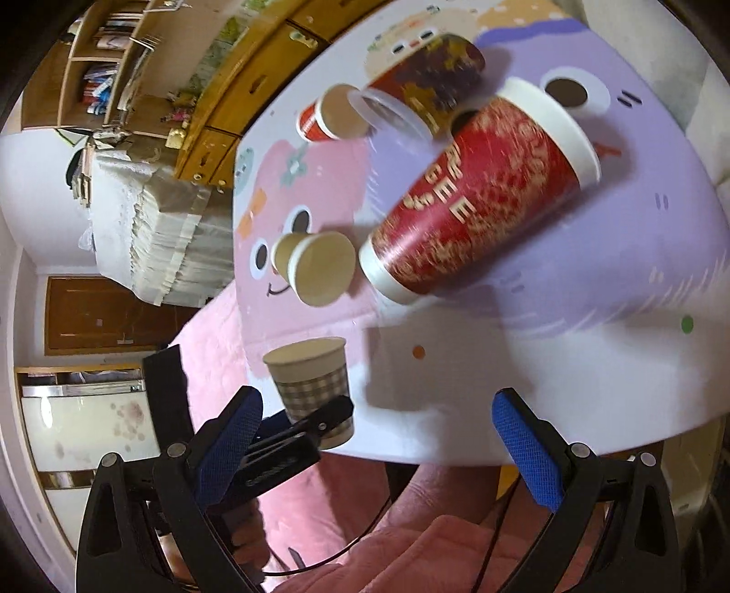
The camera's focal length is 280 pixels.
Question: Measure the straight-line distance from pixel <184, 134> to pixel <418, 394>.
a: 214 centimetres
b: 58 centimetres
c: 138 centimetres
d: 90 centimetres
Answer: c: 138 centimetres

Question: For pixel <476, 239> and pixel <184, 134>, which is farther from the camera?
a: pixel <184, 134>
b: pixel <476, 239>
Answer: a: pixel <184, 134>

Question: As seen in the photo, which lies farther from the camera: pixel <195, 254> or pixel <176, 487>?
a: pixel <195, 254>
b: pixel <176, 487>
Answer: a: pixel <195, 254>

